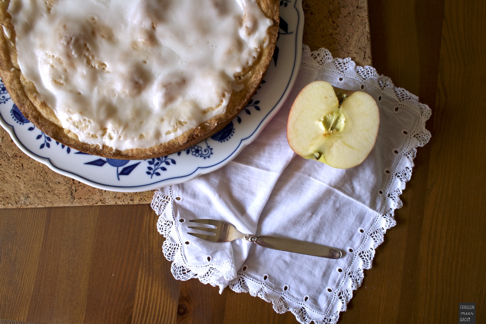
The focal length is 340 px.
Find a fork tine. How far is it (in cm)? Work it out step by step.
Location: (207, 222)
Edges: (189, 220), (221, 223)
Span in pixels = sqrt((221 - 189)^2 + (223 - 220)^2) = 32 px
True span ≈ 3.1 cm
Depth = focal length * true span / span in pixels = 340 * 3.1 / 32 = 32.9 cm
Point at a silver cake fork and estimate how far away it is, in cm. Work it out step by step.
Location: (262, 239)
Edges: (189, 226), (341, 255)
Span in pixels = sqrt((341 - 189)^2 + (255 - 226)^2) = 155 px
True span ≈ 14.8 cm
Depth = focal length * true span / span in pixels = 340 * 14.8 / 155 = 32.5 cm
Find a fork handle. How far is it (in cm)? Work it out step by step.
Location: (296, 247)
Edges: (249, 238), (341, 254)
Span in pixels = sqrt((341 - 249)^2 + (254 - 238)^2) = 93 px
True span ≈ 8.9 cm
Depth = focal length * true span / span in pixels = 340 * 8.9 / 93 = 32.5 cm
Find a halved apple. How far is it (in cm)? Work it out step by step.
Location: (332, 125)
Edges: (288, 115), (377, 134)
Span in pixels = sqrt((377 - 288)^2 + (134 - 115)^2) = 91 px
True span ≈ 8.1 cm
Depth = focal length * true span / span in pixels = 340 * 8.1 / 91 = 30.3 cm
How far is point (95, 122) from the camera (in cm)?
28.7
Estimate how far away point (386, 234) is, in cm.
33.7
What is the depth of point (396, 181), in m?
0.334
